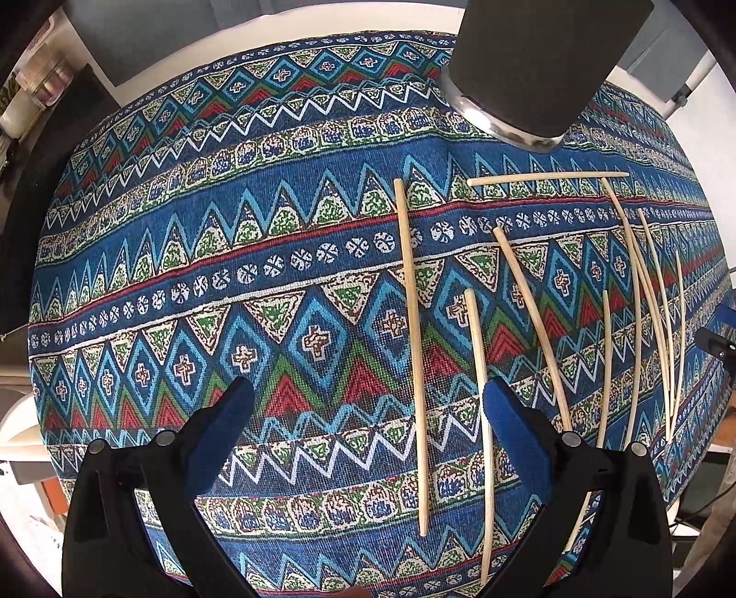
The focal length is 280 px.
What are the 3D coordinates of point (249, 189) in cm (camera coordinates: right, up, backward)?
(-6.8, 6.4, -14.5)

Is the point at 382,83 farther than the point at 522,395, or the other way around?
the point at 382,83

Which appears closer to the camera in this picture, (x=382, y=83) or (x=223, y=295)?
(x=223, y=295)

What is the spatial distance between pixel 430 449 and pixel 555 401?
0.079m

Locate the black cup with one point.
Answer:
(543,69)

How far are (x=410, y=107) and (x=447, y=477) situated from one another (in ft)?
0.736

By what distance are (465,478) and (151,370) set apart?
0.600 ft

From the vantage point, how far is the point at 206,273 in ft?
0.441

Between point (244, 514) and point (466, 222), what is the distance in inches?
7.94

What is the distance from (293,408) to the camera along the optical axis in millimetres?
124

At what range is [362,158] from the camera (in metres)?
0.152

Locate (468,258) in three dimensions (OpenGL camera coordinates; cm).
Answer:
(5.3, 2.1, -13.8)

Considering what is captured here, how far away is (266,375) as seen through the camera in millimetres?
128

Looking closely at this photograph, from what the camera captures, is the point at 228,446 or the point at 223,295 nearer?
the point at 228,446

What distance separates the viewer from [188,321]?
0.429ft

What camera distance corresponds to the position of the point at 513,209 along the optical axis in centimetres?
15.0

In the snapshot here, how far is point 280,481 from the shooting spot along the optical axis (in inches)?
4.57

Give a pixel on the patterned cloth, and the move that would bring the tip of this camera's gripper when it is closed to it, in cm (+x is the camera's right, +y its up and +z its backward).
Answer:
(184, 285), offset (-10.1, 4.3, -0.4)

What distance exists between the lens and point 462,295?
0.452 feet
